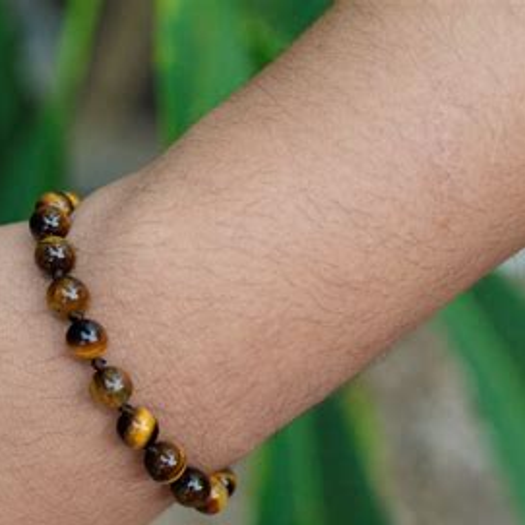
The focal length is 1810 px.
What is the depth value of the bracelet at pixel (107, 374)? Use centimeters. No need to be exact. Digits only.
34
What's the biggest dimension of the bracelet at pixel (107, 374)? Use centimeters. No need to be exact. Digits only.
6
